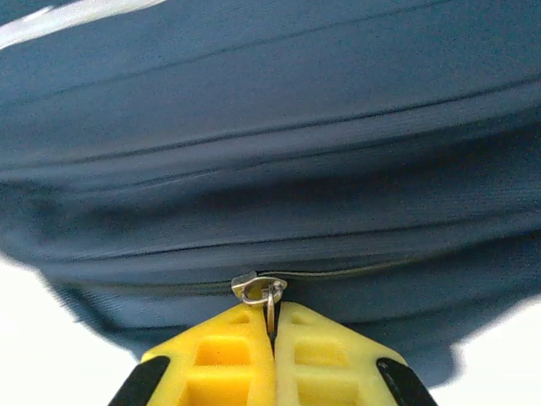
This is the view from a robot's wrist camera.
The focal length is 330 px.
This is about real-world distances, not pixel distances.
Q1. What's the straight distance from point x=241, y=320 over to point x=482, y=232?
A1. ~2.9 in

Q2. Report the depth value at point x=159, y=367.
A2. ~2.4 in

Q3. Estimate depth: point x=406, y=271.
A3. ~4.0 in

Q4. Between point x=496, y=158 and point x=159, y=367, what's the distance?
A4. ~3.9 in

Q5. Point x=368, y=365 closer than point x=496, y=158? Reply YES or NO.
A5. YES

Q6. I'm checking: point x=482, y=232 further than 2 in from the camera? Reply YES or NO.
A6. YES

